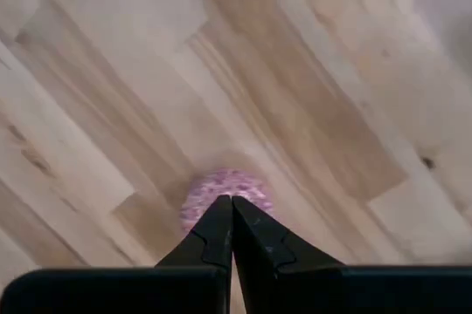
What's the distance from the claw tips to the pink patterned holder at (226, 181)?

0.10 m.

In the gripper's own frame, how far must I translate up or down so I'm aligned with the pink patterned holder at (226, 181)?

0.04 m down.

